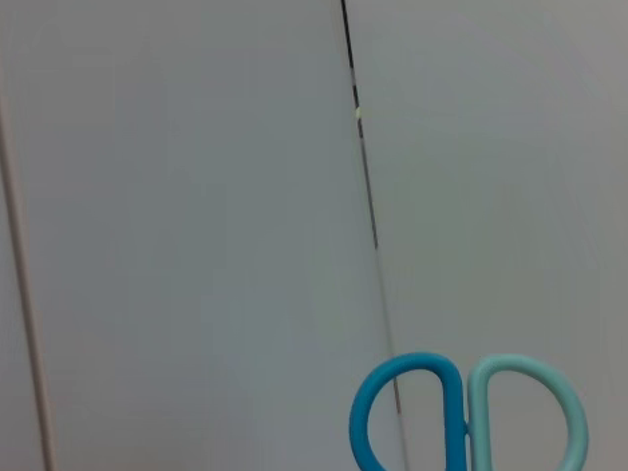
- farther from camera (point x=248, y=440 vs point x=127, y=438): Point x=248, y=440
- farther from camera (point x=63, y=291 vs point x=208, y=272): Point x=208, y=272
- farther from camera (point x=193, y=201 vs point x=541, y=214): Point x=541, y=214
